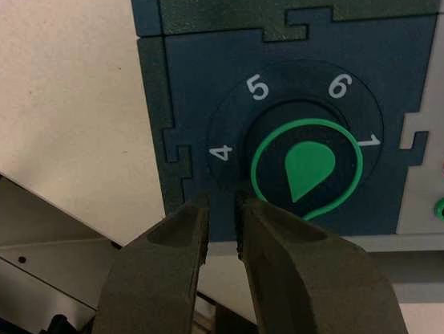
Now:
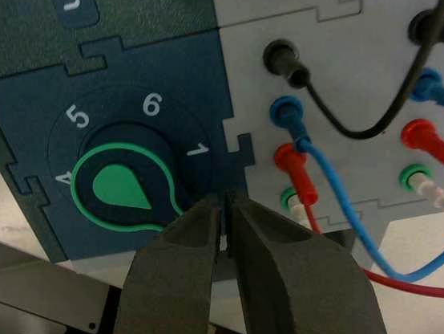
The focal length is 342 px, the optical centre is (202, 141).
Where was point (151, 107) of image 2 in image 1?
[338, 89]
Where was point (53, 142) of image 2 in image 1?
[220, 111]
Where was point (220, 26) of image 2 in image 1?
[441, 12]
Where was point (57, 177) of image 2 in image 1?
[211, 150]
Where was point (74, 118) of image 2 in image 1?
[253, 88]
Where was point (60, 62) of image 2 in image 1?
[260, 26]
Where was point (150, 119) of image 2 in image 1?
[332, 101]
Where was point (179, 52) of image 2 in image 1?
[388, 34]
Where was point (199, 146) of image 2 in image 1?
[372, 138]
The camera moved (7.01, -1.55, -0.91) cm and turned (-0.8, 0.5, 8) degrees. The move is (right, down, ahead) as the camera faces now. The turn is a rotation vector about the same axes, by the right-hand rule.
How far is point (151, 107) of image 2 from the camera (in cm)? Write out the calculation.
Match in image 1: (338, 89)
Lens distortion: small
Corrected for the turn = (338, 89) rotated by (0.8, -0.5, -8) degrees = (326, 66)
Shift in x = 326 - 151 = 175 px
Pixels from centre = 326 - 202 = 124 px
Depth = (focal length · move right - pixels from centre · move ahead) / shift = (342 · 7.01 - 124 · (-0.91)) / 175 = (2397.42 - (-112.84)) / 175 = 2510.26 / 175 = 14.3 cm
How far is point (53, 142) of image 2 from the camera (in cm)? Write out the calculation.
Match in image 1: (220, 111)
Lens distortion: small
Corrected for the turn = (220, 111) rotated by (0.8, -0.5, -8) degrees = (212, 104)
Shift in x = 212 - 53 = 159 px
Pixels from centre = 212 - 202 = 10 px
Depth = (focal length · move right - pixels from centre · move ahead) / shift = (342 · 7.01 - 10 · (-0.91)) / 159 = (2397.42 - (-9.1)) / 159 = 2406.52 / 159 = 15.1 cm
